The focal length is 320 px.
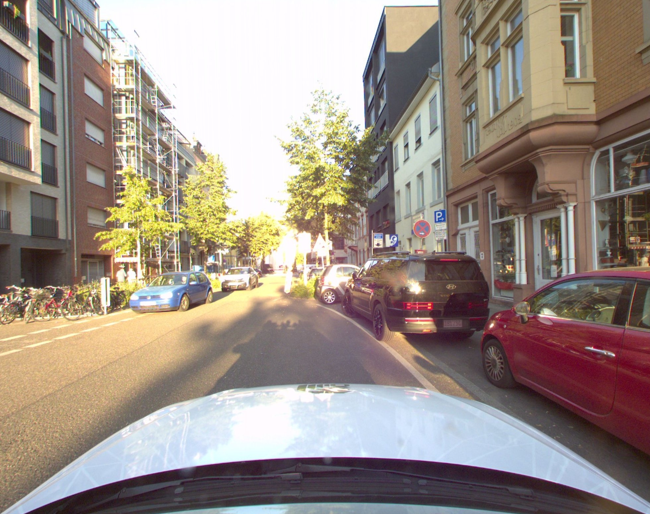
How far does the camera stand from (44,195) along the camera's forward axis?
16613mm

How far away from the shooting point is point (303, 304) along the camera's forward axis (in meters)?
12.4

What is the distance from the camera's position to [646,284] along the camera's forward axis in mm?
2427

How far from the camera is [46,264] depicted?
17908 millimetres

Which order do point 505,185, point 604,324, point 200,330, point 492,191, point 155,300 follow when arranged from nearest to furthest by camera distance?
point 604,324 < point 200,330 < point 505,185 < point 155,300 < point 492,191

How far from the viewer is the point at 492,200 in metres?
11.5

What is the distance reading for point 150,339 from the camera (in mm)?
6790

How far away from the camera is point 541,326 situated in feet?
10.7

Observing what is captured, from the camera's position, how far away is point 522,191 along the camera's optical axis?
9176mm

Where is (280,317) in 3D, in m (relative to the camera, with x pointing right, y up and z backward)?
(-1.29, -1.71, -9.13)

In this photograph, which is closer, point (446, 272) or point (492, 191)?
point (446, 272)

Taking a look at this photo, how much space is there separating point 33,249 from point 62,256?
1636 millimetres

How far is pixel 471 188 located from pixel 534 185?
139 inches

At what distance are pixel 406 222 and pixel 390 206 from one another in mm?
3149

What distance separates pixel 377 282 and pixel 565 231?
15.8 feet

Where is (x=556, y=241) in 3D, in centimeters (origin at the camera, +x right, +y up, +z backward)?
(644, 43, -911)

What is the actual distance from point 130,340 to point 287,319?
3.72 metres

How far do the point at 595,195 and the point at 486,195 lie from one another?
14.2ft

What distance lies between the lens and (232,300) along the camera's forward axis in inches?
581

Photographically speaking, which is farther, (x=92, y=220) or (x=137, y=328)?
(x=92, y=220)

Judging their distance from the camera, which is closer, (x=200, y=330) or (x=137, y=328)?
(x=200, y=330)

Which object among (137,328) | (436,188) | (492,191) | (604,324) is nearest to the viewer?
(604,324)

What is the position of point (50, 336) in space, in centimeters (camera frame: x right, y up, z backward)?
(-682, -195, -782)
